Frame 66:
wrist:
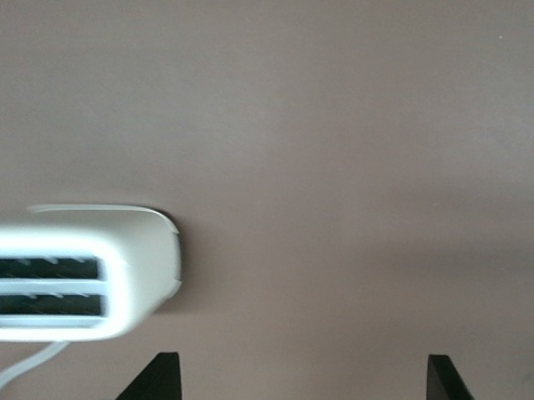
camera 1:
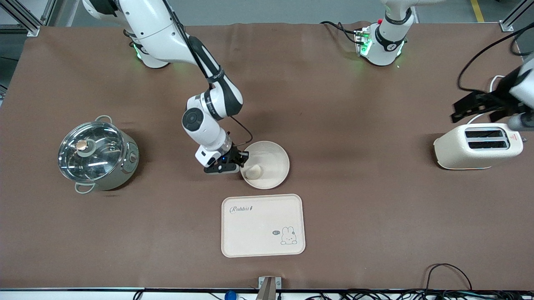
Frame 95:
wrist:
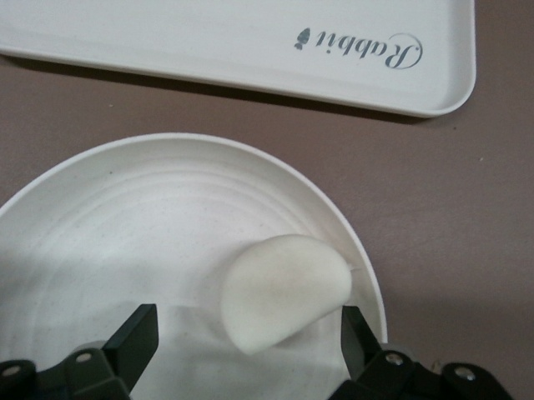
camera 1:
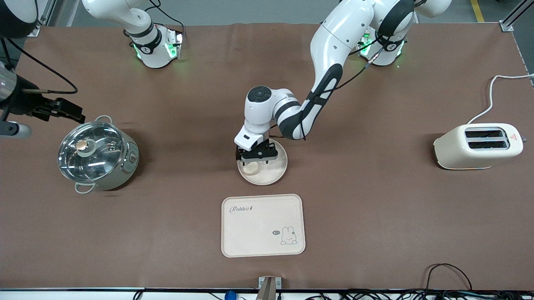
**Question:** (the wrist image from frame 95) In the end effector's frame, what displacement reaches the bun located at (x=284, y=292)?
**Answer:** Roughly 0.017 meters to the right, 0.026 meters up and 0.024 meters back.

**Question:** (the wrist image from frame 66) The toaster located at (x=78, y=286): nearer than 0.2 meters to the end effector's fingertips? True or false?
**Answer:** false

